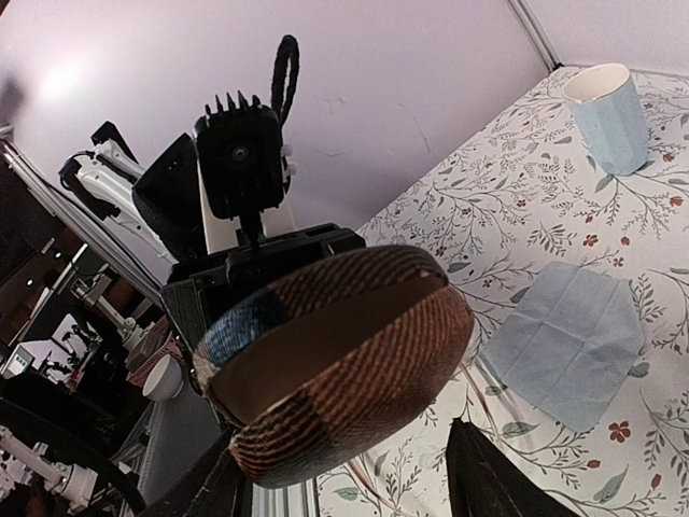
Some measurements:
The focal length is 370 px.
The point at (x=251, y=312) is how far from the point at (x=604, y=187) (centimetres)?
About 43.0 cm

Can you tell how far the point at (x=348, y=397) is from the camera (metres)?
About 0.061 m

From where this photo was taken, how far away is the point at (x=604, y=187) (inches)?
About 13.5 in

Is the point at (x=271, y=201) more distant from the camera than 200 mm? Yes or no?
No

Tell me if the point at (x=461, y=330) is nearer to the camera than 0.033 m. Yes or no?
No

